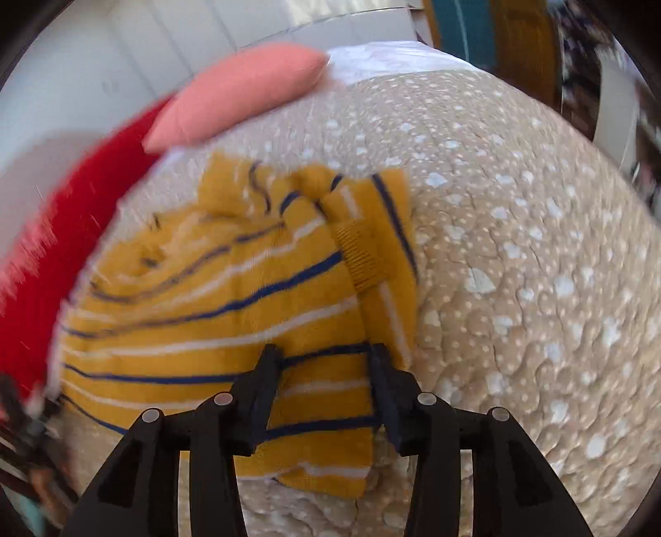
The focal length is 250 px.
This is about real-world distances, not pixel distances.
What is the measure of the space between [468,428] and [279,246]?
122mm

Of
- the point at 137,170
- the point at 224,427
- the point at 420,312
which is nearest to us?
the point at 224,427

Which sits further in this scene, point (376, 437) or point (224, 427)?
point (376, 437)

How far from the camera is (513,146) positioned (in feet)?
0.558

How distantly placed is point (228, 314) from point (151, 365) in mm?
65

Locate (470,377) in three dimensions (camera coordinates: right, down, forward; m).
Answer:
(0.072, 0.047, 0.104)

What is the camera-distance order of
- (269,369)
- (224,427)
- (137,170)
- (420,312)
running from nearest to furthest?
1. (224,427)
2. (269,369)
3. (420,312)
4. (137,170)

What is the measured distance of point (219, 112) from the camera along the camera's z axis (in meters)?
0.363

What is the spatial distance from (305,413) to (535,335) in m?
0.124

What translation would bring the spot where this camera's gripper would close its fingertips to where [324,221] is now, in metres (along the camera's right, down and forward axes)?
(-0.001, -0.069, 0.004)

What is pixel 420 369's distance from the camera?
4.58 inches

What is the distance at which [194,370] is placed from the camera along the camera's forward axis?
11.9cm

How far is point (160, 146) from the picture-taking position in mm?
397

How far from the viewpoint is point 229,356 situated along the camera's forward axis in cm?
11.9

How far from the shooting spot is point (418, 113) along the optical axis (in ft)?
0.810

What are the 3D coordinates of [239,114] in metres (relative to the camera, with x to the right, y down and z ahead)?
(-0.158, -0.308, 0.374)

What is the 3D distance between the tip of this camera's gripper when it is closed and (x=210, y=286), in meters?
0.079

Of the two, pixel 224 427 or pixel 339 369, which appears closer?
pixel 224 427

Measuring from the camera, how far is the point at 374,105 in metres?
0.285

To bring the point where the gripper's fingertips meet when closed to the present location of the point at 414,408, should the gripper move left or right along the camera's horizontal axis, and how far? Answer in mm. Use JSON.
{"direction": "right", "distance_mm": 27}

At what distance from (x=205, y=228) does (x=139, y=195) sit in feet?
1.549

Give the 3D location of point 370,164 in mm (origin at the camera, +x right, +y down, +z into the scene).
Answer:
(42, -109, 216)

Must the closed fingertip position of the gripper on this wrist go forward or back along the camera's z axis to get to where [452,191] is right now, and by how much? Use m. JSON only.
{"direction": "forward", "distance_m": 0.039}

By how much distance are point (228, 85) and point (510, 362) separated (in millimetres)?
548

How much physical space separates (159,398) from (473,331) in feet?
0.591

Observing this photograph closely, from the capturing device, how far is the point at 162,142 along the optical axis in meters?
0.390

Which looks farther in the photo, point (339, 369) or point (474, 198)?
point (474, 198)
